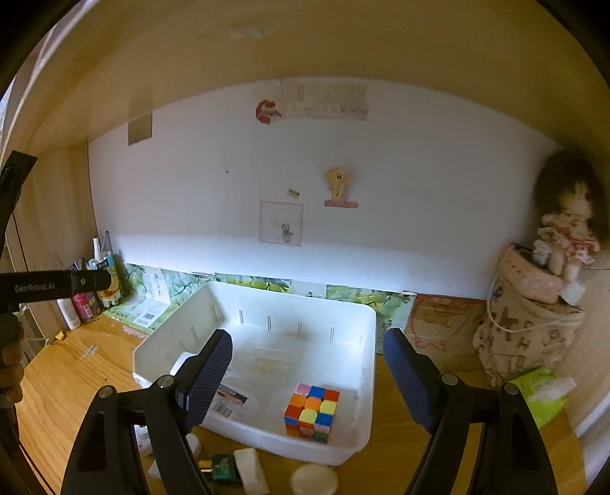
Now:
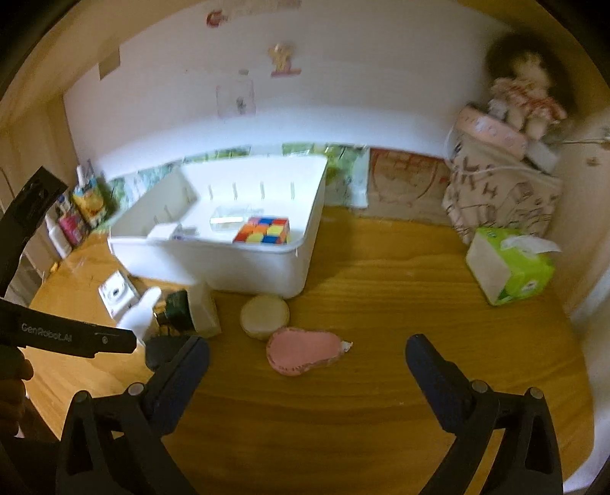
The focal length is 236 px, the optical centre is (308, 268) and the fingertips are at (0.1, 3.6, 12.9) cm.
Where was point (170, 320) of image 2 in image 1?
[218, 481]
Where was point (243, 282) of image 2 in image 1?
[294, 455]
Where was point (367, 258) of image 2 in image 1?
[406, 418]
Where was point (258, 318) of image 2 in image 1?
[311, 492]
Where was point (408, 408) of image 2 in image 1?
out of view
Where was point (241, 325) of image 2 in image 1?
[291, 489]
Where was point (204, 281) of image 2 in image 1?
[249, 443]
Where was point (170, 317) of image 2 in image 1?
[219, 480]
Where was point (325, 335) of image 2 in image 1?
out of view
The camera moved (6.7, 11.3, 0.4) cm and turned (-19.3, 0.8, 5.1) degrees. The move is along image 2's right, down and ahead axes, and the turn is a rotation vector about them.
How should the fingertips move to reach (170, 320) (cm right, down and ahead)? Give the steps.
In image 1: (218, 481)
Lens distortion: noticeable, but triangulation still works here
Corrected for the turn = (218, 481) rotated by (19.3, -0.8, -5.1) degrees = (245, 373)
Shift in x = 245 - 170 = 75 px
Pixels from centre = 245 - 308 = -63 px
Depth = (focal length * move right - pixels from centre * move ahead) / shift = (236 * 6.7 - (-63) * 0.4) / 75 = (1581.2 - (-25.2)) / 75 = 1606.4 / 75 = 21.4 cm
Right of the camera ~ -14.5 cm
Down from the camera ~ 5.5 cm
Offset = (right, down, depth) - fingertips = (-14.5, 5.5, 21.4) - (0.1, 3.6, 12.9) = (-14.6, 1.9, 8.5) cm
Between the fingers? no
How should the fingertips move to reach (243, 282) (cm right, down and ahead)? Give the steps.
In image 1: (294, 455)
Lens distortion: too large to triangulate
Estimated depth ~ 25.0 cm
Right of the camera ~ -7.2 cm
Down from the camera ~ 1.5 cm
Offset = (right, down, depth) - fingertips = (-7.2, 1.5, 25.0) - (0.1, 3.6, 12.9) = (-7.3, -2.1, 12.1) cm
Between the fingers? no
